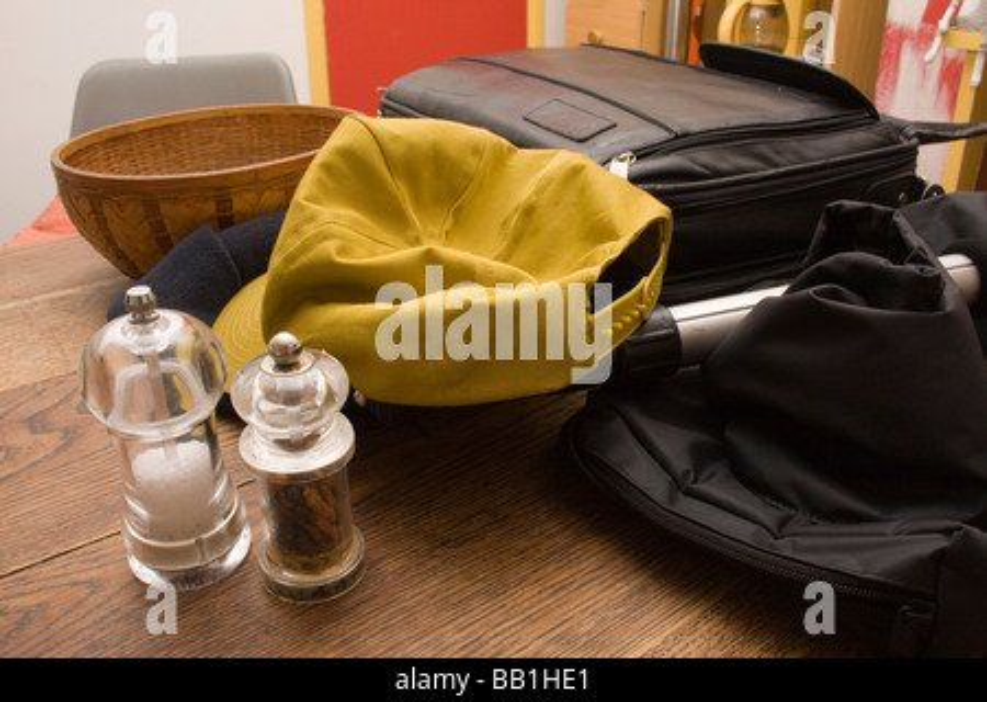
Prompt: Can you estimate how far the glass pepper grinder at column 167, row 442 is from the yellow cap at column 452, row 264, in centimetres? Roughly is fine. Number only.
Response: 17

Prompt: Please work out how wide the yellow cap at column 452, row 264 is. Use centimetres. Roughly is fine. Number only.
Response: 15

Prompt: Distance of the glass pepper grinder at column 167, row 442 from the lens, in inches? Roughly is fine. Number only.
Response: 23

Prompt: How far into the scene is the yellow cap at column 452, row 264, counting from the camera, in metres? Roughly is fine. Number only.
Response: 0.64

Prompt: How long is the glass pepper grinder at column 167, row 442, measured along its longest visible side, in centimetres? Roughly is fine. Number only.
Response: 14

